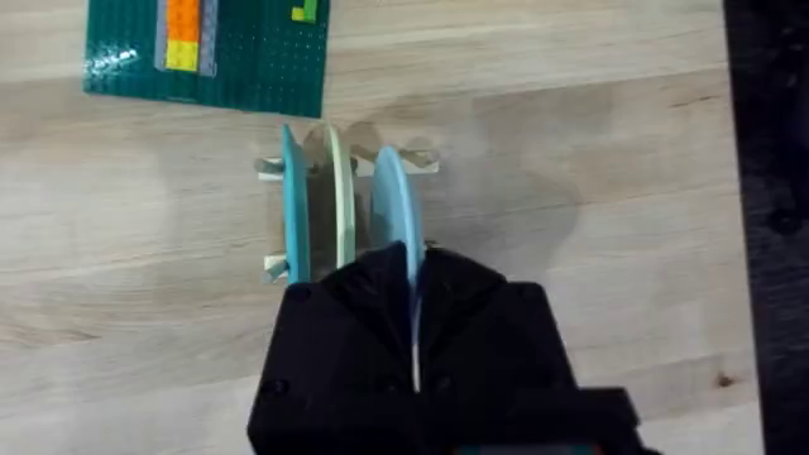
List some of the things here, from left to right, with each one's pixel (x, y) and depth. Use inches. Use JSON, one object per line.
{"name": "gray lego brick", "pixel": [161, 20], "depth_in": 10.1}
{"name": "yellow lego brick", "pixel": [180, 54], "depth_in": 10.1}
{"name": "gray lego brick", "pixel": [210, 41], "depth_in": 10.3}
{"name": "green lego baseplate", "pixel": [266, 60], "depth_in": 12.8}

